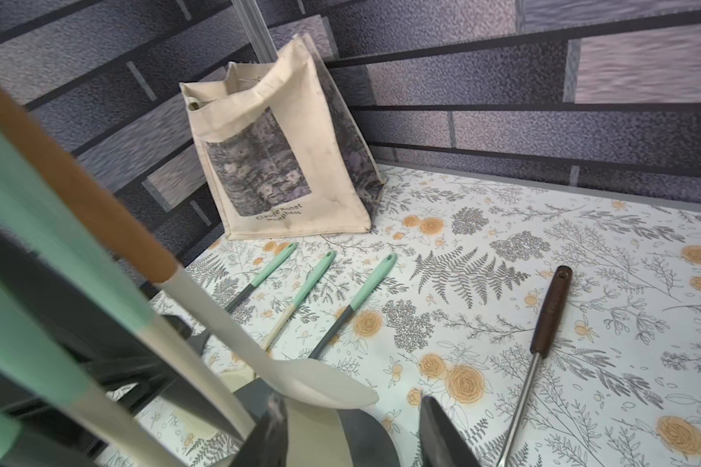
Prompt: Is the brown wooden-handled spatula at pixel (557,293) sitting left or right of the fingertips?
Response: Going by the photo, right.

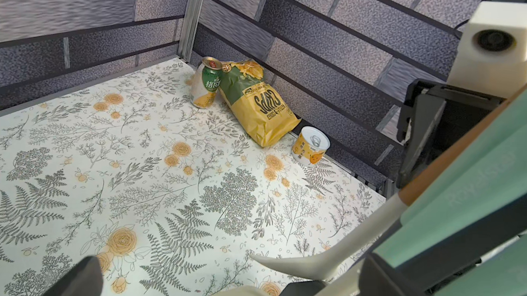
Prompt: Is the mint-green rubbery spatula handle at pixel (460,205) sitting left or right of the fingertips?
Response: Going by the photo, right.

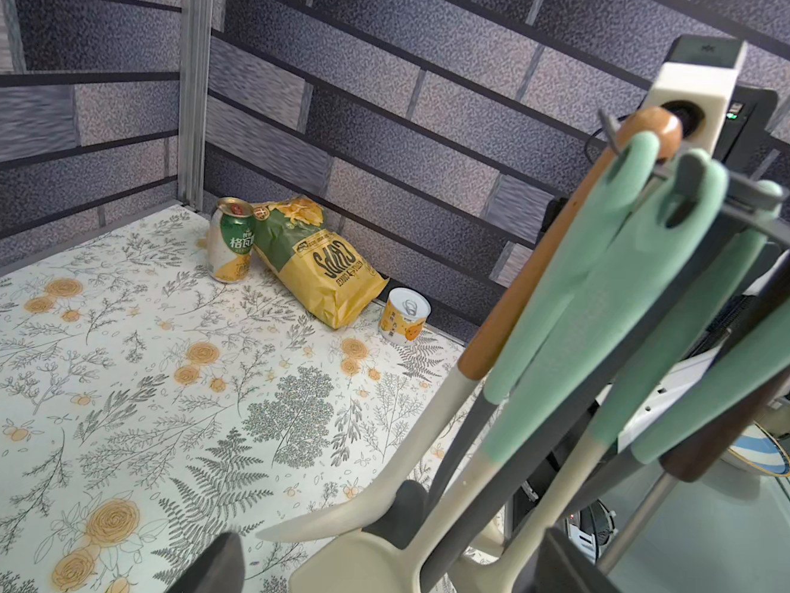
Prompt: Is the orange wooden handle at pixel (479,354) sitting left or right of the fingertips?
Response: Going by the photo, right.

